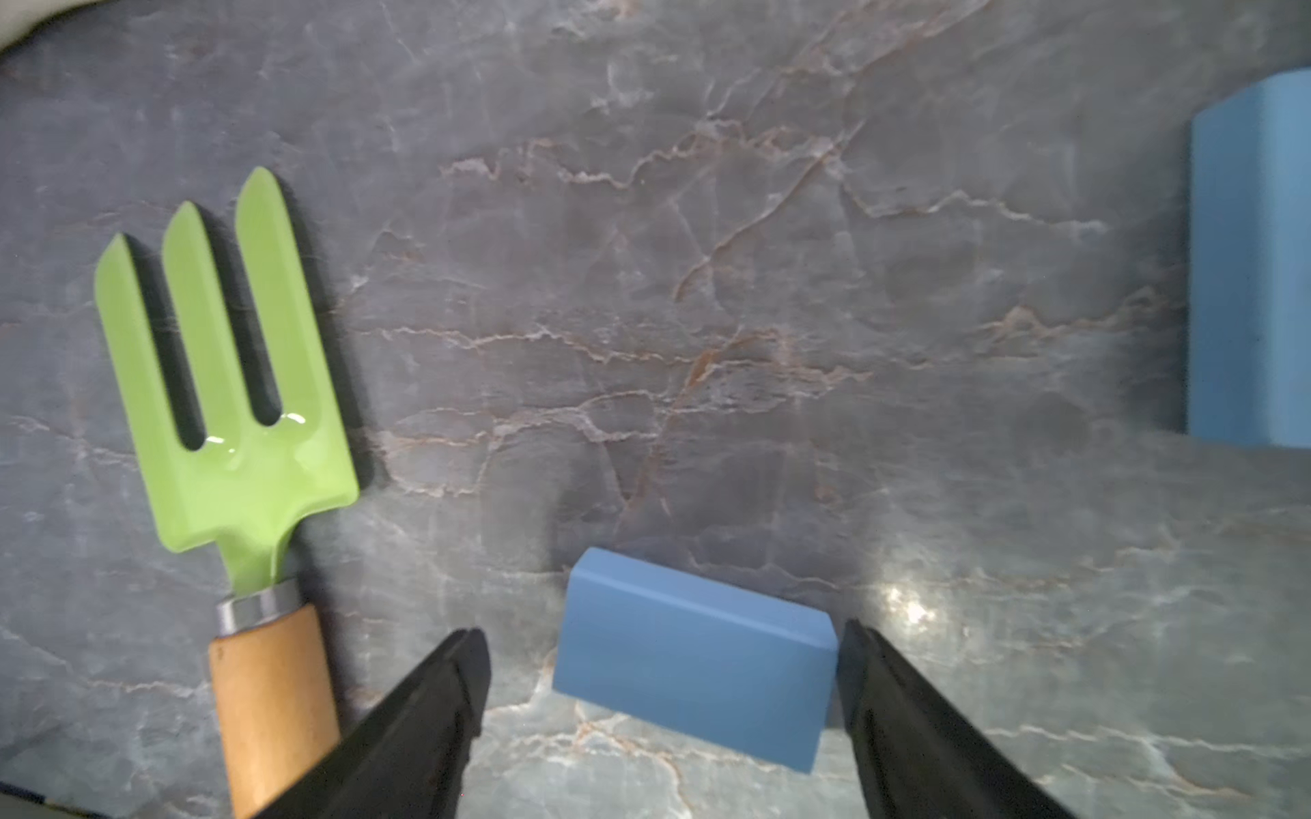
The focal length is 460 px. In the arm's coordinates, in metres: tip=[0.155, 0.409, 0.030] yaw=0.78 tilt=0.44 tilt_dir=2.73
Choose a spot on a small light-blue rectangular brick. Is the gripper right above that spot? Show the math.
Small light-blue rectangular brick: pixel (689, 652)
Where the gripper would land: (664, 644)
Error right in the picture ≈ 0.005 m
Error up in the picture ≈ -0.002 m
Picture right, in the arm's axes = (cos(yaw), sin(yaw)) = (cos(0.78), sin(0.78)) = (0.711, 0.703)
Picture up, in the arm's axes = (-sin(yaw), cos(yaw)) = (-0.703, 0.711)
Move = error right × picture right + error up × picture up = 0.005 × (0.711, 0.703) + (-0.002) × (-0.703, 0.711) = (0.005, 0.002) m
Target = tip + move = (0.155, 0.409) + (0.005, 0.002) = (0.160, 0.411) m
Length of the move = √(0.005² + 0.002²) = 0.005 m
Lined up (within 0.02 m)? 0.005 < 0.02, so yes
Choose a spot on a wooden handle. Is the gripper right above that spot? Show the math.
Wooden handle: pixel (275, 703)
Where the gripper would land: (664, 644)
Error right in the picture ≈ -0.093 m
Error up in the picture ≈ -0.019 m
Picture right, in the arm's axes = (cos(yaw), sin(yaw)) = (cos(0.78), sin(0.78)) = (0.711, 0.703)
Picture up, in the arm's axes = (-sin(yaw), cos(yaw)) = (-0.703, 0.711)
Move = error right × picture right + error up × picture up = -0.093 × (0.711, 0.703) + (-0.019) × (-0.703, 0.711) = (-0.053, -0.079) m
Target = tip + move = (0.155, 0.409) + (-0.053, -0.079) = (0.102, 0.330) m
Length of the move = √((-0.053)² + (-0.079)²) = 0.095 m
Lined up (within 0.02 m)? 0.095 ≥ 0.02, so no
